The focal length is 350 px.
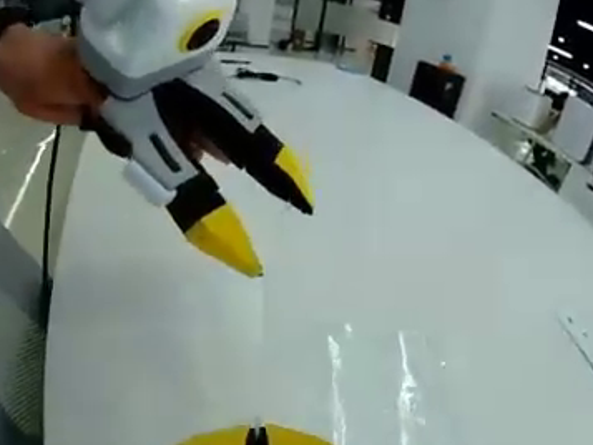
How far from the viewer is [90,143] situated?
505mm

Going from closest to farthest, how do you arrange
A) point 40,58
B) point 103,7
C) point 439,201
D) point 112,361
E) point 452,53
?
point 103,7 → point 40,58 → point 112,361 → point 439,201 → point 452,53

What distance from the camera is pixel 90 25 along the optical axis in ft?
0.444

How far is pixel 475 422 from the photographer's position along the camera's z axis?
23.9cm

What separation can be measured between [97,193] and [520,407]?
538mm

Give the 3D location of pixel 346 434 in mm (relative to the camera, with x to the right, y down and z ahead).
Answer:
(40, 150, 217)

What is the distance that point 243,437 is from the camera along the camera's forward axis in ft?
0.287

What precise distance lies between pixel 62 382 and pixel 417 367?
0.958 ft

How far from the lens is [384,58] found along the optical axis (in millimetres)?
3107

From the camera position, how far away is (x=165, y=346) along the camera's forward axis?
245 mm

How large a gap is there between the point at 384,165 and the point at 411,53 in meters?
2.559

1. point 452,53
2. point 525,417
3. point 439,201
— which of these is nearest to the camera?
point 525,417

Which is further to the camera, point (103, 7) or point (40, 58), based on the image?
point (40, 58)

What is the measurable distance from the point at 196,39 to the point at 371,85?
56.21 inches

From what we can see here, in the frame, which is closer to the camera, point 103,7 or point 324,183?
point 103,7

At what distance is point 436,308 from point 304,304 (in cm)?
14.9

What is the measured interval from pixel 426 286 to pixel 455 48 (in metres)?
2.629

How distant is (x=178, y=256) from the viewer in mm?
332

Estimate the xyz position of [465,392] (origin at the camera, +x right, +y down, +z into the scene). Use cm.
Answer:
(15.9, 14.8, 26.5)

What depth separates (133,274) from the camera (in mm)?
298

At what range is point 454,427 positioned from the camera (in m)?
0.234

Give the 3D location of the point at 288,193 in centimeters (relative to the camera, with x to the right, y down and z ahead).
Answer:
(-0.5, -1.9, 23.6)
